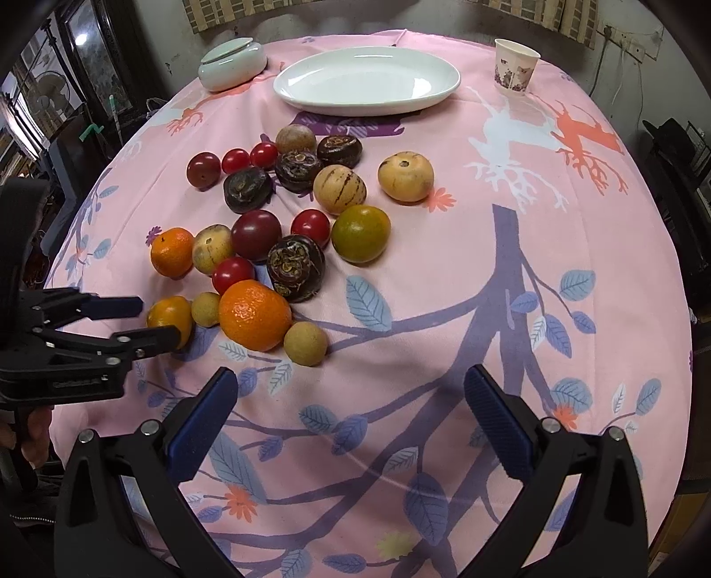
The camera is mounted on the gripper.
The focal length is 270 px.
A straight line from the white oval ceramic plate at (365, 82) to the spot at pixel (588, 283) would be 15 inches long.
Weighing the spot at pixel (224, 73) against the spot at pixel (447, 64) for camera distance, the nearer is the spot at pixel (447, 64).
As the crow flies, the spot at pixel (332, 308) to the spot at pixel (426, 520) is 6 inches.
